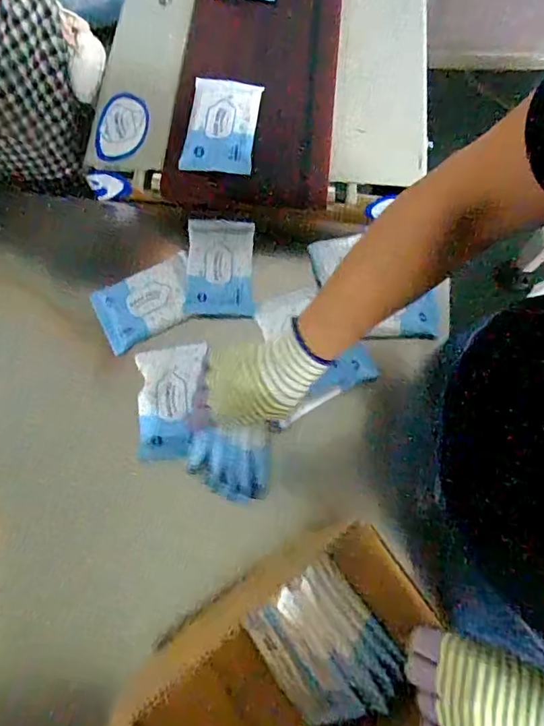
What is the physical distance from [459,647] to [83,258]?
766 mm

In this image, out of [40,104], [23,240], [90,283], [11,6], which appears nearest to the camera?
[11,6]

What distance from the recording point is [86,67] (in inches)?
26.41

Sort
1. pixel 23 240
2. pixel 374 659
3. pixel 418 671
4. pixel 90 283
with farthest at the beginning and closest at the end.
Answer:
pixel 90 283 → pixel 23 240 → pixel 374 659 → pixel 418 671

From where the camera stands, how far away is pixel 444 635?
406 millimetres

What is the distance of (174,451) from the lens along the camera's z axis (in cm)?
63.0

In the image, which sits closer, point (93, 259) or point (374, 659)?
point (374, 659)

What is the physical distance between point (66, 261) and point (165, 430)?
0.418 meters

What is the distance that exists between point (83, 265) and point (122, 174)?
0.274 metres

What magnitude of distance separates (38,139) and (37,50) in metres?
0.119

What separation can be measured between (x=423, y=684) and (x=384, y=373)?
0.323 m

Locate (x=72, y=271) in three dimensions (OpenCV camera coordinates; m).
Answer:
(-0.343, -0.162, 0.878)

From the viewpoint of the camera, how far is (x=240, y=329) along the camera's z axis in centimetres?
65.6

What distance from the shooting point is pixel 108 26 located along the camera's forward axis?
1.220 meters

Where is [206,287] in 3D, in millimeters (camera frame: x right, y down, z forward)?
(-83, -101, 654)

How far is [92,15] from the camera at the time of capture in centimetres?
117.1

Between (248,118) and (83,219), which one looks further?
(83,219)

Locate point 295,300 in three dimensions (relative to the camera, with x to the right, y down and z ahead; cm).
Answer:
(3.0, -8.2, 64.3)

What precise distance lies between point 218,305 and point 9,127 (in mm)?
373

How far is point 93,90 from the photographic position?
2.268 ft

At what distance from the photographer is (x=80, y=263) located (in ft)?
2.869

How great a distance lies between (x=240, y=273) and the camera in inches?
25.91

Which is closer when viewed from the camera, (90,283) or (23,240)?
(23,240)
